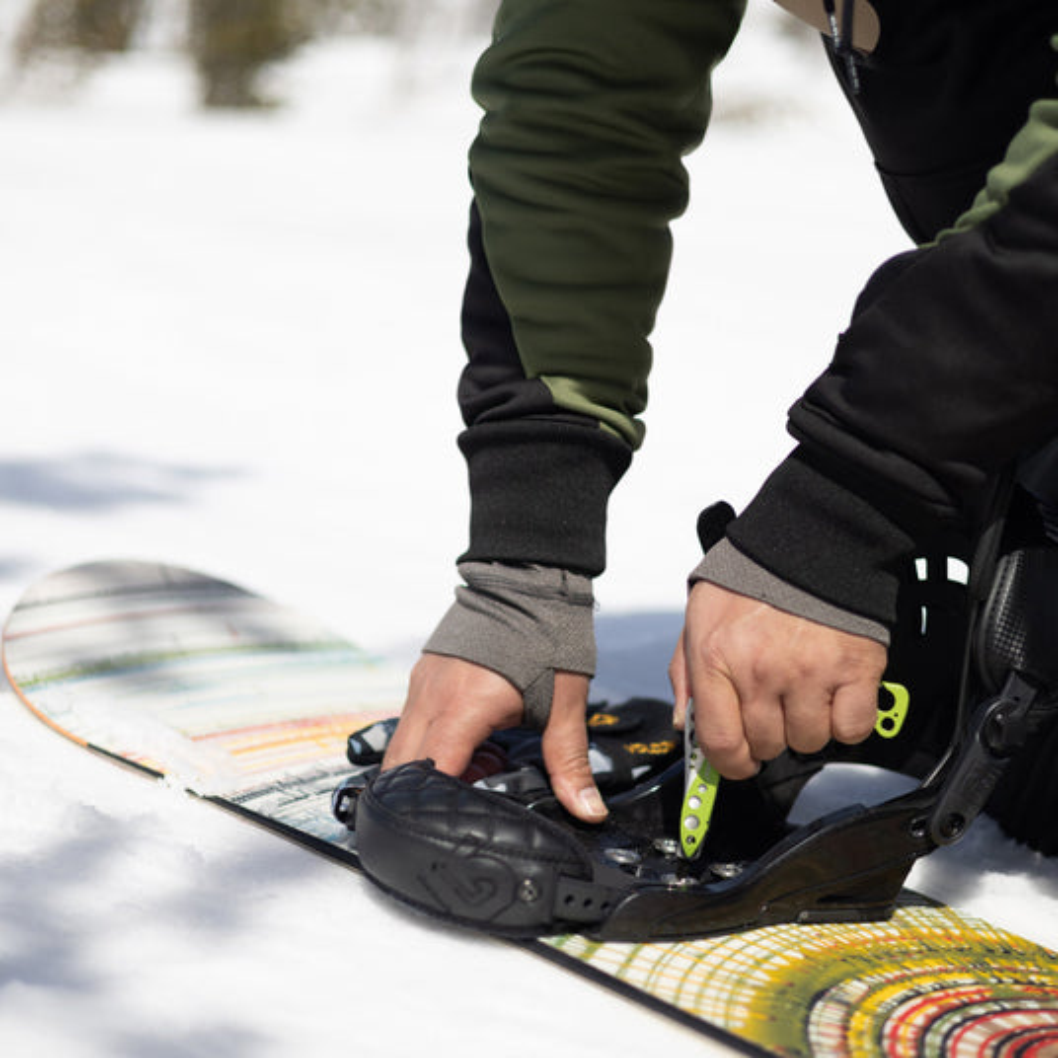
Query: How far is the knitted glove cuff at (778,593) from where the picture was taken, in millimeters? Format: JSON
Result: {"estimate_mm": 1027}
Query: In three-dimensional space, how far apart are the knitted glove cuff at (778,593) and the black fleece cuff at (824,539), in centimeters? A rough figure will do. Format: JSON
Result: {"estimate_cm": 3}
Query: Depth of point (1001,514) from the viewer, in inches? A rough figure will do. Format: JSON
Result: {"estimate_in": 42}
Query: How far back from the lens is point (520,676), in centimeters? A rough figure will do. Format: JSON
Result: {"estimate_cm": 112}
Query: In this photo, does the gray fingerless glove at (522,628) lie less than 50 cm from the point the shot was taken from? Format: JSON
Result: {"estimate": false}
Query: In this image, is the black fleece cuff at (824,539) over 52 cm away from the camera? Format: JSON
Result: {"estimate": true}
